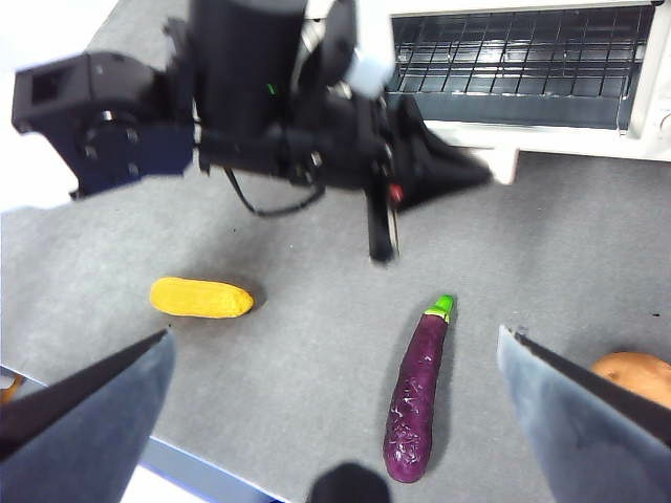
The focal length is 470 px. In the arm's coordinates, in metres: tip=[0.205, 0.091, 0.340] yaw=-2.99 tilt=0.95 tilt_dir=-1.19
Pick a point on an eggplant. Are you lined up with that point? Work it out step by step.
Eggplant: at (406, 447)
Going straight down, the gripper lands at: (452, 474)
Error right in the picture ≈ -0.032 m
Error up in the picture ≈ 0.017 m
Picture right, in the arm's axes = (cos(yaw), sin(yaw)) = (cos(-2.99), sin(-2.99)) = (-0.989, -0.151)
Picture up, in the arm's axes = (-sin(yaw), cos(yaw)) = (0.151, -0.989)
Move = error right × picture right + error up × picture up = -0.032 × (-0.989, -0.151) + 0.017 × (0.151, -0.989) = (0.034, -0.012) m
New position = tip + move = (0.205, 0.091) + (0.034, -0.012) = (0.239, 0.079) m
Distance to move = √(0.034² + (-0.012)²) = 0.036 m
Lined up (within 0.02 m)? 0.036 ≥ 0.02, so no
